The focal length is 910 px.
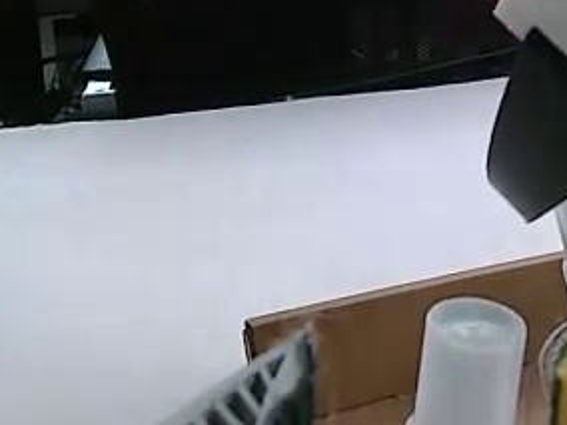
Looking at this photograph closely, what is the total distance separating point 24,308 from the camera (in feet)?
1.130

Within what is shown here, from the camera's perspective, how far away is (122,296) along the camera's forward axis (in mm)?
347

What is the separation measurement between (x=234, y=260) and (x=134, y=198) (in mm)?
55

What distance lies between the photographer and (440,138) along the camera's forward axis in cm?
40.7

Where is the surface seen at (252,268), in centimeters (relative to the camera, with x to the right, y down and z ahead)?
(-1.2, 2.2, 35.5)

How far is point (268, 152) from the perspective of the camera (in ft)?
1.320

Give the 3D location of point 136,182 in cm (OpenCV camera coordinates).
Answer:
(-6.2, -1.3, 39.0)

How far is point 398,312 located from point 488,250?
8.1 cm

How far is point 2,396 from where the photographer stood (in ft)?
1.043

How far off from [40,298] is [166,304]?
4.6 cm

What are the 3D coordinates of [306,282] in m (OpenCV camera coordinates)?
(0.009, 0.027, 0.350)

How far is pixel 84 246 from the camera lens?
365 mm

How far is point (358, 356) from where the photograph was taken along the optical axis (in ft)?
0.985

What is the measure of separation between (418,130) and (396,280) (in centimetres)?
9.0

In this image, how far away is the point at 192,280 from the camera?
0.352 m

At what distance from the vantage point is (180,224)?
14.66 inches
